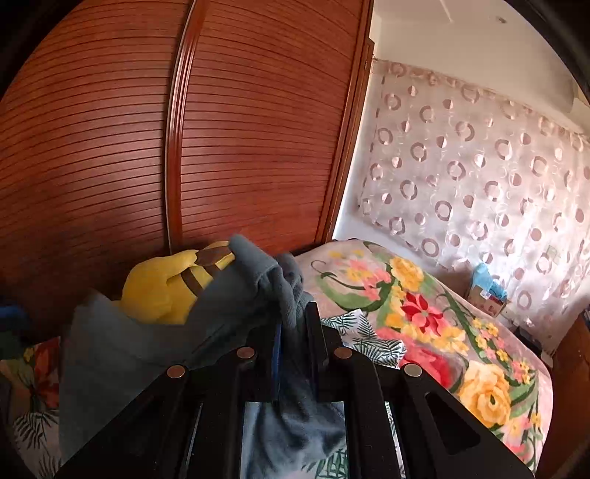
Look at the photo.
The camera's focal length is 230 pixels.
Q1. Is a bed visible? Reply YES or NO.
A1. YES

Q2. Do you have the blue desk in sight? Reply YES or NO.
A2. NO

